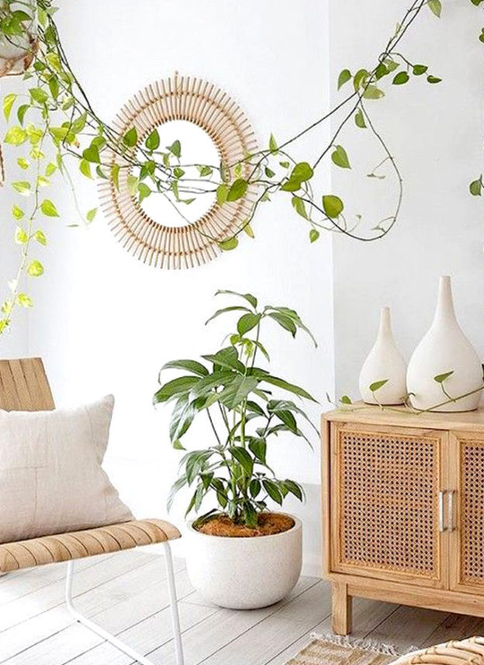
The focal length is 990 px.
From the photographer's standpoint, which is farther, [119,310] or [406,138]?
[119,310]

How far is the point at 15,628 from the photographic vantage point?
3067mm

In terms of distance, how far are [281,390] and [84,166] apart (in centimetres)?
130

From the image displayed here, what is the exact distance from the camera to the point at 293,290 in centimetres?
364

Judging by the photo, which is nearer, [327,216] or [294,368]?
[327,216]

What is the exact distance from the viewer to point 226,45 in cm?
372

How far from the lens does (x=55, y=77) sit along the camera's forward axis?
9.09 feet

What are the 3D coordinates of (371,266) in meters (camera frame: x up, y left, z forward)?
(0.22, -0.43, 3.27)

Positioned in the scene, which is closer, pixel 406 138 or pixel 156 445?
pixel 406 138

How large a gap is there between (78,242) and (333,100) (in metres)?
1.36

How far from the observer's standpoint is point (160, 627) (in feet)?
9.97

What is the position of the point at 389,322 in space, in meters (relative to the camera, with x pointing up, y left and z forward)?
(0.03, -0.45, 3.04)

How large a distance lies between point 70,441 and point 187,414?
1.27ft

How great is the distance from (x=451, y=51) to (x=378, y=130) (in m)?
0.33

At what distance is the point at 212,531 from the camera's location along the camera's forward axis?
3.17m

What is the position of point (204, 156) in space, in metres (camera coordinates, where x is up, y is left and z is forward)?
(0.67, 0.14, 3.76)

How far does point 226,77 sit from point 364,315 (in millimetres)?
1104

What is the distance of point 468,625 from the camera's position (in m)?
3.02

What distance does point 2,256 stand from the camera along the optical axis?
419 centimetres

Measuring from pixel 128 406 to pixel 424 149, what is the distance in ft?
5.37

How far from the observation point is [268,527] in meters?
3.21
